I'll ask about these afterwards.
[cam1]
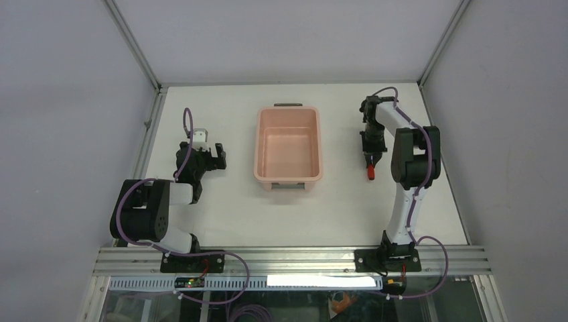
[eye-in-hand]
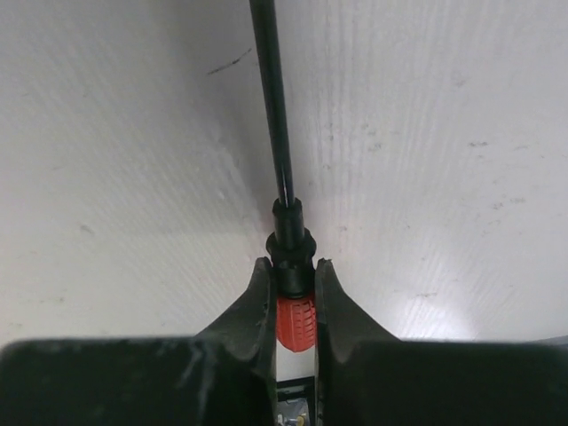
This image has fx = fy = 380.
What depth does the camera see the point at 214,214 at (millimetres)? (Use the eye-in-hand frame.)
149 millimetres
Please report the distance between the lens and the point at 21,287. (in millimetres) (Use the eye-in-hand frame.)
178 millimetres
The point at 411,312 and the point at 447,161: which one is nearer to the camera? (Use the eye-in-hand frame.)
the point at 447,161
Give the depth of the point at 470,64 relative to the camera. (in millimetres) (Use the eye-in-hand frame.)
105 millimetres
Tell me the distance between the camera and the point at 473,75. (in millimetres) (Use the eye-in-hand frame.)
108 millimetres
